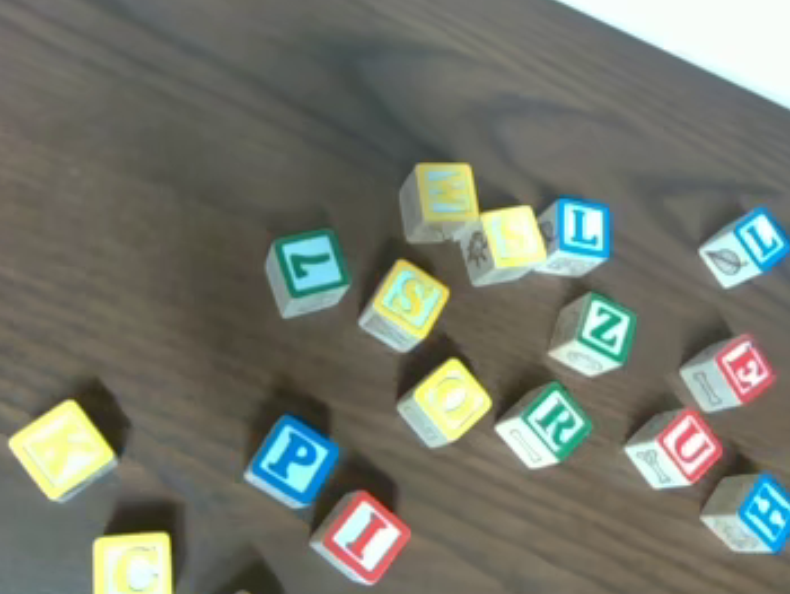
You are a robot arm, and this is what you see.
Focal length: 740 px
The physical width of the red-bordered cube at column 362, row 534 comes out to 3.4 centimeters.
